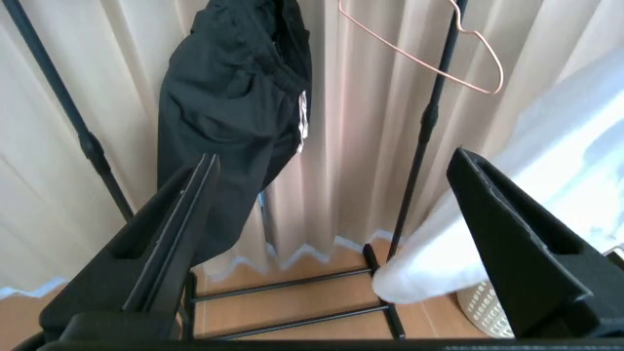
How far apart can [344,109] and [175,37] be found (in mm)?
497

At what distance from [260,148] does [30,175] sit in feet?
2.367

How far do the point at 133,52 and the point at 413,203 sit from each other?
1.062 metres

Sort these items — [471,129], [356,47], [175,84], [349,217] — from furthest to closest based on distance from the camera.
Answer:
[349,217] → [471,129] → [356,47] → [175,84]

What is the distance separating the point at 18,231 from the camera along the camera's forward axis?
1044mm

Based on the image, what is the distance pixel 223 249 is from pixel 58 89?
398 millimetres

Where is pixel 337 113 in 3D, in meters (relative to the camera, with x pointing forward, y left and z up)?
(0.940, -0.085, 0.179)

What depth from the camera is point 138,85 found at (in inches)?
30.15

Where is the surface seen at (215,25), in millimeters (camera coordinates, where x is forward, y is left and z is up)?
(452, 132, 210)

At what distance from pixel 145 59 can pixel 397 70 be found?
0.611m

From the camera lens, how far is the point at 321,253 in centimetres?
138.0

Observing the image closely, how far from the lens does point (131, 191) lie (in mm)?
978

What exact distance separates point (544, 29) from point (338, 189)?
0.777 metres

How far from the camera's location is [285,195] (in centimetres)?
109.7

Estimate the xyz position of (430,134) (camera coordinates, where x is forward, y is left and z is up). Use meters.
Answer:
(0.749, -0.285, 0.095)

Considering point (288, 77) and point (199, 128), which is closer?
point (199, 128)

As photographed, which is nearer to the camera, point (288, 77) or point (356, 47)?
point (288, 77)

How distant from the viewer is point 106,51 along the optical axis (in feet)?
2.334

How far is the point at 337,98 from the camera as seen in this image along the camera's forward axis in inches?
35.36

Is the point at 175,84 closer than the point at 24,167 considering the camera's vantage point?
Yes

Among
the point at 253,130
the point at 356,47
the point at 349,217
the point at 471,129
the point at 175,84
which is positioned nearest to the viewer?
the point at 175,84

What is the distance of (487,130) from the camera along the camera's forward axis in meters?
1.060

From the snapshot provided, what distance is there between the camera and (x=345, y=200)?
4.133 ft
